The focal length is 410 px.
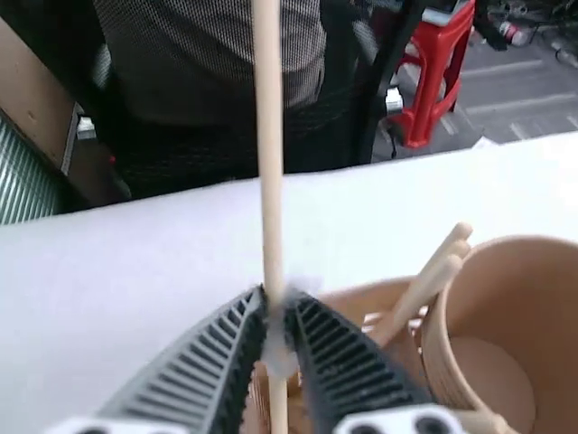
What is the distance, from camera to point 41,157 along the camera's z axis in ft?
3.33

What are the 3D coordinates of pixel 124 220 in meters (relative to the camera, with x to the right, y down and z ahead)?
(-0.156, 0.001, 0.388)

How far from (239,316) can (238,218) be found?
0.898 feet

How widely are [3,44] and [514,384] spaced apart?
1164mm

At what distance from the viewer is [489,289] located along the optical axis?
0.18 m

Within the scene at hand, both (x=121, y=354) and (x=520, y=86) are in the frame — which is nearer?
(x=121, y=354)

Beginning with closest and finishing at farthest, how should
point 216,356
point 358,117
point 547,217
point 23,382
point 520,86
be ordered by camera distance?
point 216,356
point 23,382
point 547,217
point 358,117
point 520,86

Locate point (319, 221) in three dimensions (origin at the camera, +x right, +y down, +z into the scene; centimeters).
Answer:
(2.9, 0.2, 38.1)

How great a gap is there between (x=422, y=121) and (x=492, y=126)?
0.37 metres

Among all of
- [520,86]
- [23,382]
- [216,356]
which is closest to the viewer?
[216,356]

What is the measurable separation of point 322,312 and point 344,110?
1.811 feet

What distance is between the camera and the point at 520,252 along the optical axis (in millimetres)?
160

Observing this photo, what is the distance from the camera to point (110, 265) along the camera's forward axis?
0.36 metres

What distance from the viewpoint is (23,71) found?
1.01m

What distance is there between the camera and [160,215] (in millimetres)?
390

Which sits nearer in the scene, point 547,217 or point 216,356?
point 216,356

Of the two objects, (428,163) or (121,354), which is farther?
(428,163)

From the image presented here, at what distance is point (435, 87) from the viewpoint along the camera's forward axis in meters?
1.35

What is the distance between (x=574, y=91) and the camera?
5.662 feet

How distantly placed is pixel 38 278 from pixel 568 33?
8.119 ft

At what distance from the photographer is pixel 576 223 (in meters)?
0.38

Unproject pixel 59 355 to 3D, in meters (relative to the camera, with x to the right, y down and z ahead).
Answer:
(-0.175, 0.104, 0.311)

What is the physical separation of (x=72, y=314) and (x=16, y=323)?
1.74 inches
